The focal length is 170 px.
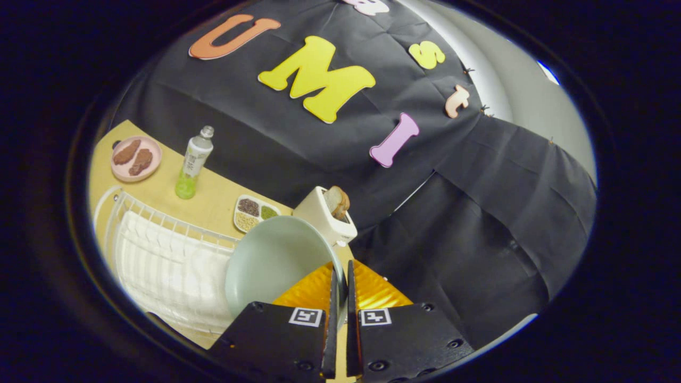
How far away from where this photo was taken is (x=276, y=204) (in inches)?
24.85

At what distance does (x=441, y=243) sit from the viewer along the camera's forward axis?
0.73 metres

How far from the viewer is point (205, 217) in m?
0.33

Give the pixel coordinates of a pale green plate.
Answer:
(271, 260)

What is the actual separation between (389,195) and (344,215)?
0.48 meters

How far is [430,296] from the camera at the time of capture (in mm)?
621

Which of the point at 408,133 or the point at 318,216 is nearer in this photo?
the point at 318,216

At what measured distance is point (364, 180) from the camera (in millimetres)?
806

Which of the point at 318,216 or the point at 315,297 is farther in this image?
the point at 318,216

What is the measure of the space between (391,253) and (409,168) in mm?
551

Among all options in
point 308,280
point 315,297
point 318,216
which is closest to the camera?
point 315,297

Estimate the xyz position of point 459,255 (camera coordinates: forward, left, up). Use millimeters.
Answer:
(634, -547, -326)

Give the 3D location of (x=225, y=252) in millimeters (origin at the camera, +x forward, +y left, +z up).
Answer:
(306, 281, -155)

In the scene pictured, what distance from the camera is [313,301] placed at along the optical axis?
8.2 centimetres

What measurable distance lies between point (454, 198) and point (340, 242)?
68.0cm

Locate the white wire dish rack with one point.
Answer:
(159, 255)

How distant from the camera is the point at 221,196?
443mm

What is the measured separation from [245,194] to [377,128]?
0.59 meters

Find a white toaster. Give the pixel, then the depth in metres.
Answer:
[324,218], 0.459 metres

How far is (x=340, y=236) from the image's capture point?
47.6 centimetres

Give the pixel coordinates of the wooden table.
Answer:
(213, 202)
